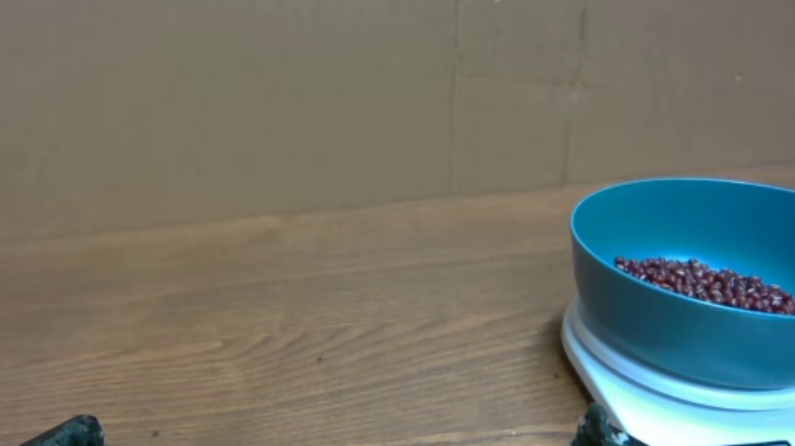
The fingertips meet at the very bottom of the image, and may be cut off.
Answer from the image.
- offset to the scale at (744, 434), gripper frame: Right: 21.1 centimetres, down: 11.8 centimetres, forward: 12.2 centimetres.
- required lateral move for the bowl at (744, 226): Right.
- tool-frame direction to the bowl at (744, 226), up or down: Down.
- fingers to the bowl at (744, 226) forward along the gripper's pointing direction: 24.2 centimetres.
